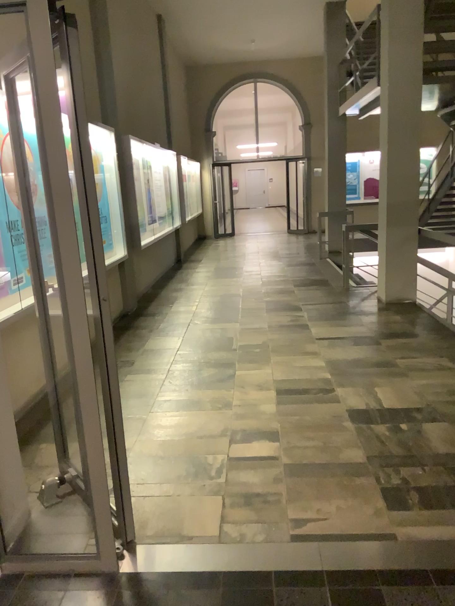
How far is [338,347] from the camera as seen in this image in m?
4.55

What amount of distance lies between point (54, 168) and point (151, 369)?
279 cm

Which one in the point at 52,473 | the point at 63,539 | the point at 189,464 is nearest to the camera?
the point at 63,539

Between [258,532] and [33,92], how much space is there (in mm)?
1935

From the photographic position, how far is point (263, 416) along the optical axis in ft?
10.8

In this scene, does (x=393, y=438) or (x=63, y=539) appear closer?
(x=63, y=539)

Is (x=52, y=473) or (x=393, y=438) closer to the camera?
(x=52, y=473)

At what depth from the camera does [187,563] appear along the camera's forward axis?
6.60 feet

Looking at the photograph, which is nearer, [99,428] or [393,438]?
[99,428]

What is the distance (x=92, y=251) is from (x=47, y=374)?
511 mm

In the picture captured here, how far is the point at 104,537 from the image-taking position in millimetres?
2059

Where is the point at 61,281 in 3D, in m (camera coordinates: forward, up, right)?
(1.76, 0.05, -0.58)

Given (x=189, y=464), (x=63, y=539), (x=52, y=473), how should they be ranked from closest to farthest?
1. (x=63, y=539)
2. (x=52, y=473)
3. (x=189, y=464)

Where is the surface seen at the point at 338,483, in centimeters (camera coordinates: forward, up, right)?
(251, -93, 56)

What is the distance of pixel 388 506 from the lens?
7.57 ft

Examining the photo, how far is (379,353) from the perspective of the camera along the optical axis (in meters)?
4.38

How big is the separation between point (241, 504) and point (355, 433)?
0.95m

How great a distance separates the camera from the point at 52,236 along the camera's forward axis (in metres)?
1.76

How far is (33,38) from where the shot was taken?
1608mm

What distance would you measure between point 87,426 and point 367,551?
1.23 m

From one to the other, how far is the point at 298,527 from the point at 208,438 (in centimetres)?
98

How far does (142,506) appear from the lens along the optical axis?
2.41m

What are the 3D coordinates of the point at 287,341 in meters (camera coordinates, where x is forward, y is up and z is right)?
(4.80, -0.43, 0.58)
